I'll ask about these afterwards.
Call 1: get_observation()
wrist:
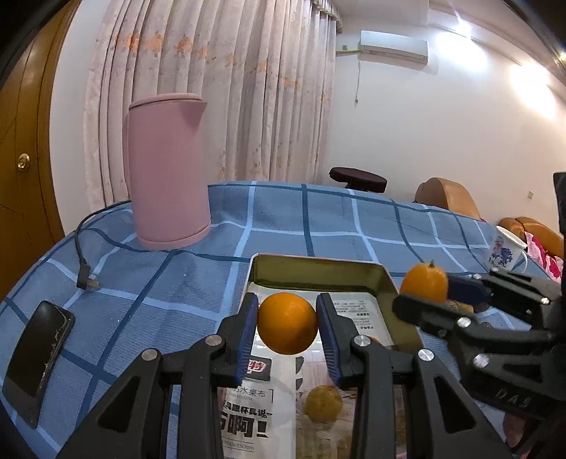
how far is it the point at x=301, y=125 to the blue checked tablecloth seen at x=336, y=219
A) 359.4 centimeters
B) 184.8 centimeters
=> B
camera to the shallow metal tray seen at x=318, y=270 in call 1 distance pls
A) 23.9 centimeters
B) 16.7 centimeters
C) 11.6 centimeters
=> A
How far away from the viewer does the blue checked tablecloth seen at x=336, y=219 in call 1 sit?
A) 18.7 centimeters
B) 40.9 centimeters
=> B
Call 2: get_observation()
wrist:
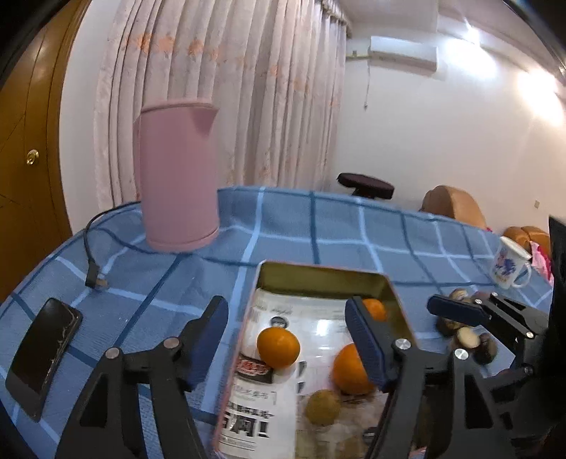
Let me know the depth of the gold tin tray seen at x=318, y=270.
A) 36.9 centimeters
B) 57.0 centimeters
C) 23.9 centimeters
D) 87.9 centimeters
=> C
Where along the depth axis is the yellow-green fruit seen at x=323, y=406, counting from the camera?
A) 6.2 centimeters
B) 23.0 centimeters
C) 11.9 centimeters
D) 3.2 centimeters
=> C
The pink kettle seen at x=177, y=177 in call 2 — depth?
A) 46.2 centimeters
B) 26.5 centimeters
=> B
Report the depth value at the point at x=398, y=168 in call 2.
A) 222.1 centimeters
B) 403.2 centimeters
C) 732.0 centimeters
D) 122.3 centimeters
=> A
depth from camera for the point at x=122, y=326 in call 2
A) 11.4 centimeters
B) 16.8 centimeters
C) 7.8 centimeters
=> B
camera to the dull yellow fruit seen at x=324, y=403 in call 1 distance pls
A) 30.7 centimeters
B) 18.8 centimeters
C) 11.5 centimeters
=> C
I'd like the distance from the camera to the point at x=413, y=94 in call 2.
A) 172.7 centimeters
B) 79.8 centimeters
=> A
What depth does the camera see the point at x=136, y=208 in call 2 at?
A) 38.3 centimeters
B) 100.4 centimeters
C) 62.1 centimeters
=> A
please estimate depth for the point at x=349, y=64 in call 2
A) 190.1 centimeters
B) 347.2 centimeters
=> A
